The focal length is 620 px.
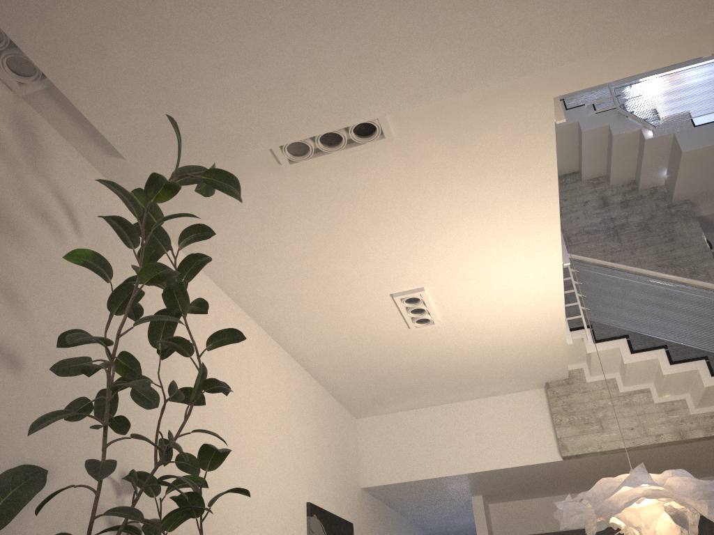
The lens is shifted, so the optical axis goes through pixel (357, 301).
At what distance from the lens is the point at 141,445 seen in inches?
132

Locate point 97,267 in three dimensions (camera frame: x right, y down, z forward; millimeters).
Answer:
(-1147, -152, 2734)

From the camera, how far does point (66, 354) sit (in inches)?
116

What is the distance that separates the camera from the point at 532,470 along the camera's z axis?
6.84m

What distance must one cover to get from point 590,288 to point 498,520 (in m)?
3.69

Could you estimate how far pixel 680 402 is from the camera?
6.26 metres

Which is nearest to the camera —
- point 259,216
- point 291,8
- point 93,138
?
point 291,8

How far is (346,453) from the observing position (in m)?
6.82

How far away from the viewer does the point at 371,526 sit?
7147mm

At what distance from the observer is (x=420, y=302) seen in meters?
4.97

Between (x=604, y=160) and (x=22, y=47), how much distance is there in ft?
21.7

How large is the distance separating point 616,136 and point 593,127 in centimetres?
28

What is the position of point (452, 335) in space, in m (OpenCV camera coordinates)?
(0.87, 0.31, 5.61)

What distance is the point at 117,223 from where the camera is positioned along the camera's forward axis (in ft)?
7.07

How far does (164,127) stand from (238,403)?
7.22 ft

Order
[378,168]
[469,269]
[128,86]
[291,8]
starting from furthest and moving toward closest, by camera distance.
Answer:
[469,269], [378,168], [128,86], [291,8]

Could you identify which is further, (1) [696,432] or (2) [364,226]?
(1) [696,432]

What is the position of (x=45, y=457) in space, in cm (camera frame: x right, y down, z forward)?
(-136, 68, 269)

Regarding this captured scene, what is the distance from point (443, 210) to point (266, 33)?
174cm

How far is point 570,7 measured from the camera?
8.61ft

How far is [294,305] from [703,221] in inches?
211

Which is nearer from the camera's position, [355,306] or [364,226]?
[364,226]

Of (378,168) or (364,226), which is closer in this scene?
(378,168)
